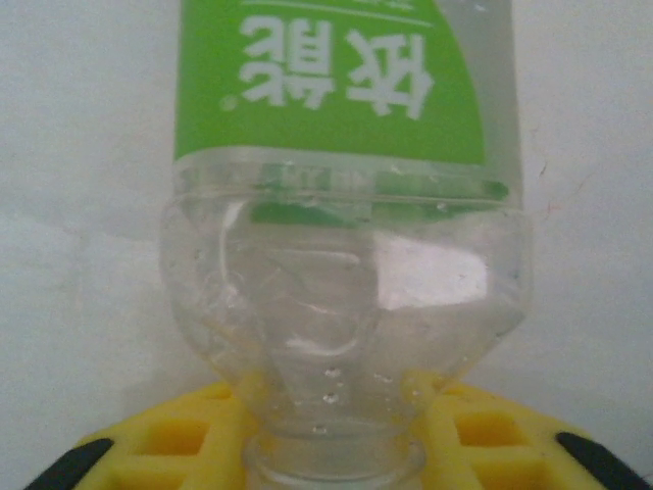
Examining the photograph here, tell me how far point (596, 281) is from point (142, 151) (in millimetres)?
138

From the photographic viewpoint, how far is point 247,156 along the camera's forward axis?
9.4 centimetres

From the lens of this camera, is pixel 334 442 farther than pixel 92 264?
No

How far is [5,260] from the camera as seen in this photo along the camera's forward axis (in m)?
0.09

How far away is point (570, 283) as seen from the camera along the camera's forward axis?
0.12 m

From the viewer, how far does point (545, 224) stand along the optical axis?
0.409ft

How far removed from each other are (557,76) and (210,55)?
0.376ft

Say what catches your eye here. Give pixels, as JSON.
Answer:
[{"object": "clear plastic bottle", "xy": [348, 286]}]

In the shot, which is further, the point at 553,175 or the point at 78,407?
the point at 553,175

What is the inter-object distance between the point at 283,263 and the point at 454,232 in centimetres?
4.9

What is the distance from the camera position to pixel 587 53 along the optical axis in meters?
0.14

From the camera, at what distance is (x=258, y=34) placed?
0.09 metres

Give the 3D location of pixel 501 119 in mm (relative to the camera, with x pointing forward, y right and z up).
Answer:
(118, 52, 37)

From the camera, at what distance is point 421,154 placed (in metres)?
0.10

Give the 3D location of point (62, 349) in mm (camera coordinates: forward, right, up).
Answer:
(85, -57, -23)

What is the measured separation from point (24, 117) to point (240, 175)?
5.0 cm

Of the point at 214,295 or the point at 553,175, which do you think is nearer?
the point at 214,295

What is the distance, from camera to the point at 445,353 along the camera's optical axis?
103 mm
